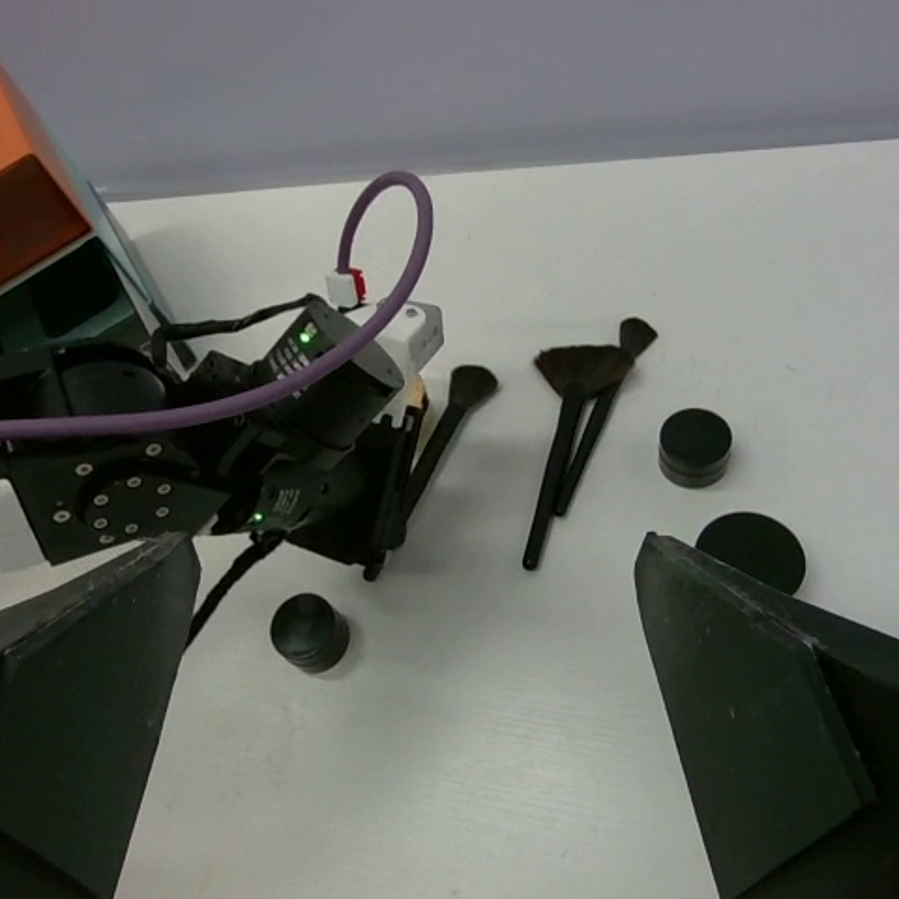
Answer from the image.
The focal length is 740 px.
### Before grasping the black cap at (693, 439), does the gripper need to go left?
No

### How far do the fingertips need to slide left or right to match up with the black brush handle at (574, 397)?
11.8 cm to the right

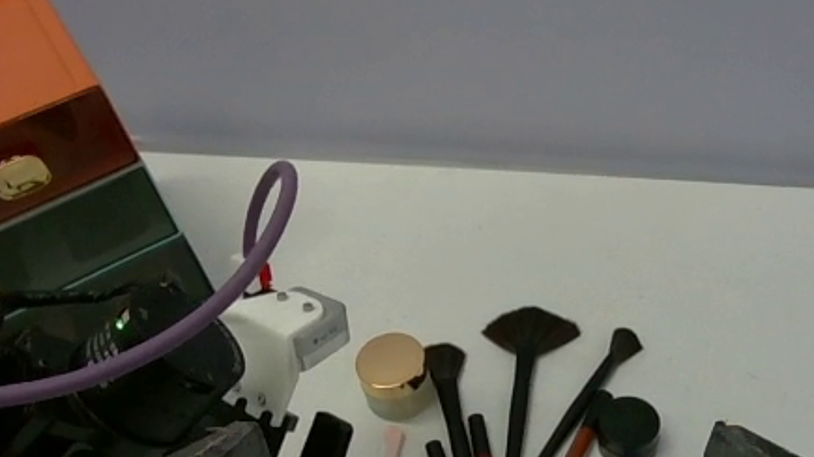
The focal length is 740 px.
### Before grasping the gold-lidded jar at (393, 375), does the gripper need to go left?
Yes

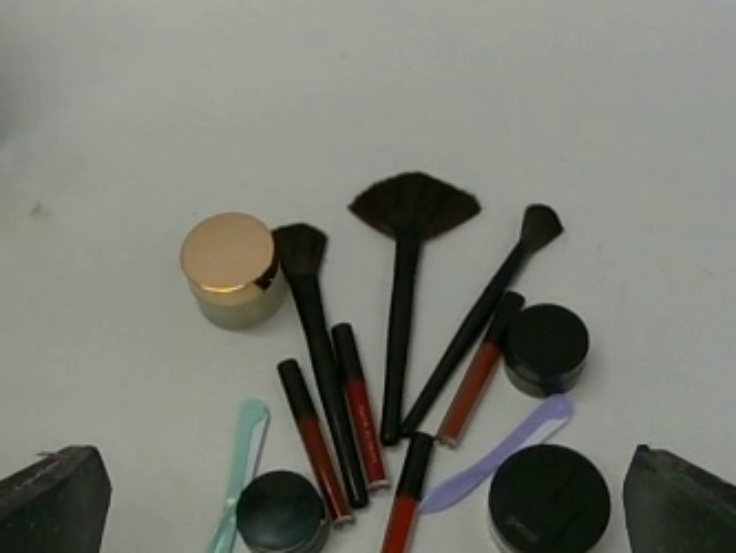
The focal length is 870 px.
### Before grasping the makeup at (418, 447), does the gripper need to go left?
No

